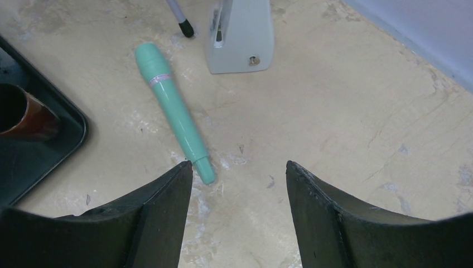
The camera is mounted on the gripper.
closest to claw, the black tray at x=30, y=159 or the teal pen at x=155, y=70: The teal pen.
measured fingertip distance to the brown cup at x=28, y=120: 0.301 meters.
